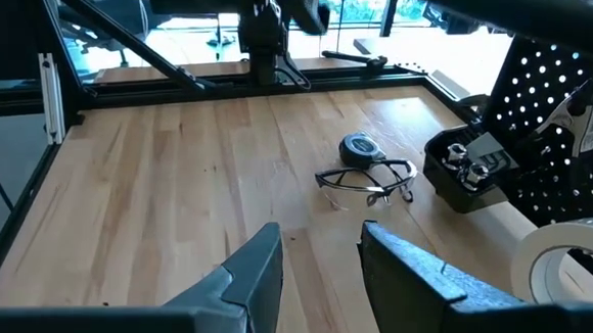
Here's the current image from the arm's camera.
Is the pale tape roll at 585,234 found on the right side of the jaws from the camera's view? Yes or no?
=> yes
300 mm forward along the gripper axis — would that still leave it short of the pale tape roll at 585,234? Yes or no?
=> no
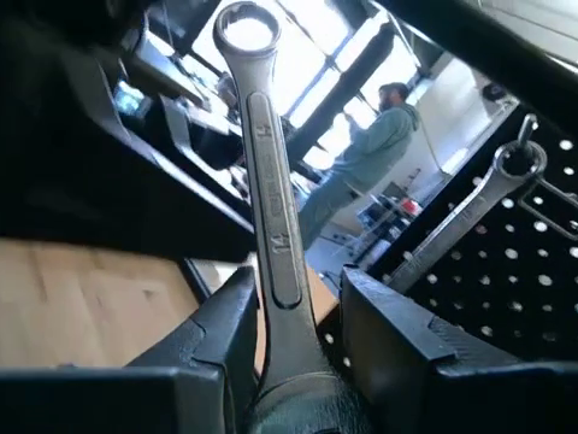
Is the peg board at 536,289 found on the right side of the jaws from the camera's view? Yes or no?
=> yes
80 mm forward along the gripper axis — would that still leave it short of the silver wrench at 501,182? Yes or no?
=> yes
